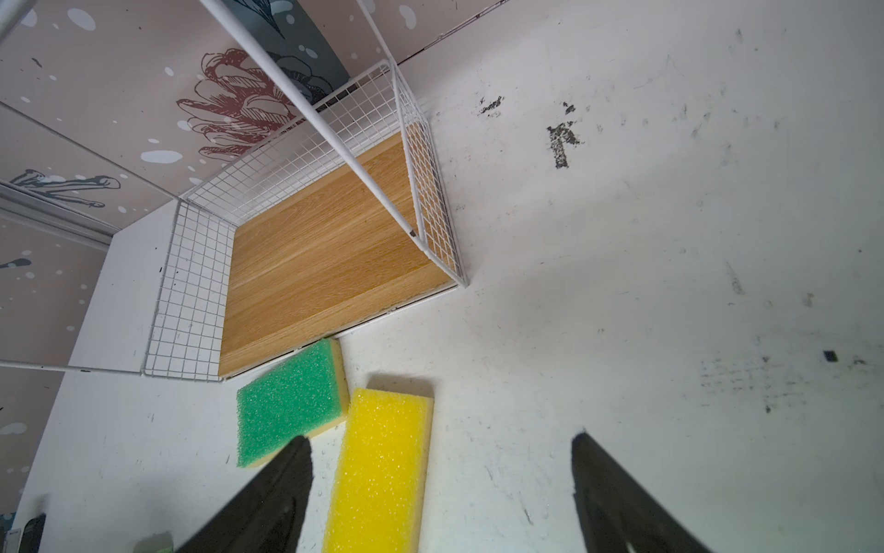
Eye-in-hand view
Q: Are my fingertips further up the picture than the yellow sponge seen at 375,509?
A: Yes.
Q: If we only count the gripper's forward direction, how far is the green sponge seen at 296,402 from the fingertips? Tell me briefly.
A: 140 mm forward.
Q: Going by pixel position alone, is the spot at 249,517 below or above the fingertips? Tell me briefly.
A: In the shot, the spot at 249,517 is below the fingertips.
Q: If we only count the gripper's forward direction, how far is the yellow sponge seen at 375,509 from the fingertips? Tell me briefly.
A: 64 mm forward.
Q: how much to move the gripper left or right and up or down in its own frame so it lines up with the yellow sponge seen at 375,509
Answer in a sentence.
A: Go 44 mm to the left and 152 mm down.
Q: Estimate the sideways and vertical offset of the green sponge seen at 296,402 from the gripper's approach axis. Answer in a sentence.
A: The alignment correction needed for the green sponge seen at 296,402 in the gripper's frame is 128 mm to the left and 136 mm down.
